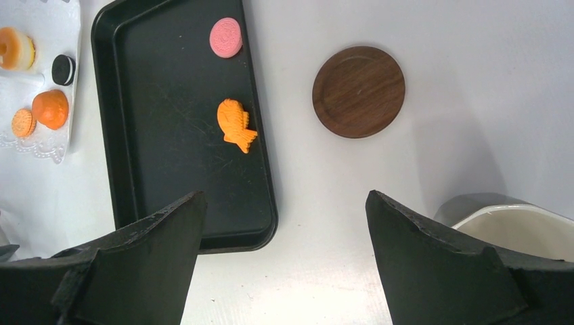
Going by the picture, should the black tray seen at [166, 81] be shifted right or left to make it more off-centre?
[A] right
[B] left
-> [B]
Suppose the right side of the image were blacked out. Would the black tray seen at [166, 81] be hidden?
[A] no
[B] yes
-> [A]
From the wrist camera's view, if the gripper slides left, is it moving toward or away from the orange fish pastry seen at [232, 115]?
[A] toward
[B] away from
-> [A]
Is the gripper's left side, from the camera's view, the side facing the orange fish pastry?
[A] yes
[B] no
-> [A]
